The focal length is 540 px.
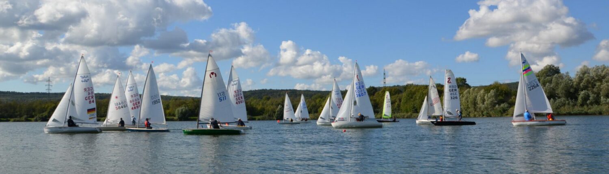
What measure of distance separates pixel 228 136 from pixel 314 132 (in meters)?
10.5

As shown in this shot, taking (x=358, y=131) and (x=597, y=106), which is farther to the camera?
(x=597, y=106)

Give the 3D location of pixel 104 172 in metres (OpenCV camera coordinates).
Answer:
(-7.22, 3.08, 19.58)

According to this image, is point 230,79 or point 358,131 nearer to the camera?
point 358,131

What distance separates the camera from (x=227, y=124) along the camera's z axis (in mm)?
48562

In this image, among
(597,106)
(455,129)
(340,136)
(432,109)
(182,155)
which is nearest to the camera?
(182,155)

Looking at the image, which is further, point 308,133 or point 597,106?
point 597,106

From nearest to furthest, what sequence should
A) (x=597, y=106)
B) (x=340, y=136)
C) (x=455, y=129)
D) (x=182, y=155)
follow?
(x=182, y=155)
(x=340, y=136)
(x=455, y=129)
(x=597, y=106)

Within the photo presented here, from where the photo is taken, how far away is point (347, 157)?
24.0 m

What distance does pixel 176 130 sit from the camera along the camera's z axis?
5078 cm

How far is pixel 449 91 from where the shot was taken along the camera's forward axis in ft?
179

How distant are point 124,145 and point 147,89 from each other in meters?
14.0

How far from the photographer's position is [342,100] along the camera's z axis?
64438 millimetres

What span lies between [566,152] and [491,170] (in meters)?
7.42

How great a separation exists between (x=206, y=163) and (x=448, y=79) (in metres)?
37.7

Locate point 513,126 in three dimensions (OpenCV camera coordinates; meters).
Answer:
(18.96, 3.59, 49.09)

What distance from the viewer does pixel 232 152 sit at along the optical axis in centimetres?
2620

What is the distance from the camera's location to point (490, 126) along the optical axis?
51.1 meters

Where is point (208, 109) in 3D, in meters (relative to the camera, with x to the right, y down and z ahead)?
(-6.91, 1.62, 38.91)

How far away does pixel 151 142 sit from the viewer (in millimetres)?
33156

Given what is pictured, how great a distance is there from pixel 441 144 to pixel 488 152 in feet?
15.3

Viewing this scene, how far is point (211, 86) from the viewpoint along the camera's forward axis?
39.0 metres

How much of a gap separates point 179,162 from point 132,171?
9.74 ft
